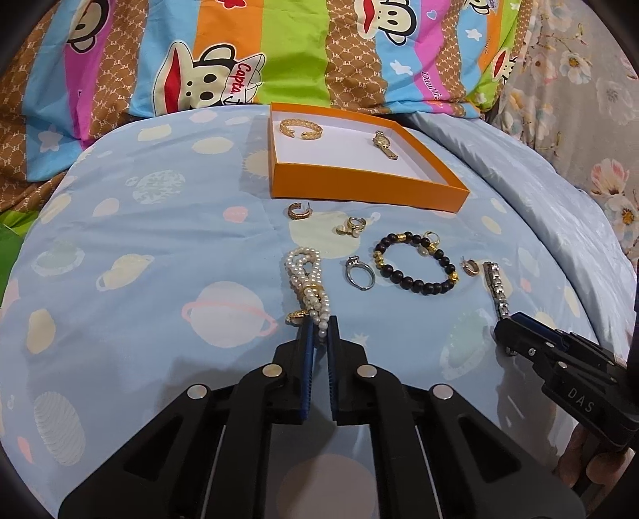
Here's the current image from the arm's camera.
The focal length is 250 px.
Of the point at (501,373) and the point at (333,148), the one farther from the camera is the point at (333,148).
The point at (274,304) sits 5.3 in from the camera.
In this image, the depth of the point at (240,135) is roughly 10.5 in.
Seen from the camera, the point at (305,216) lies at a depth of 7.3 in.
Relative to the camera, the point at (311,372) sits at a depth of 3.3 in.
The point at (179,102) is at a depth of 12.6 in.
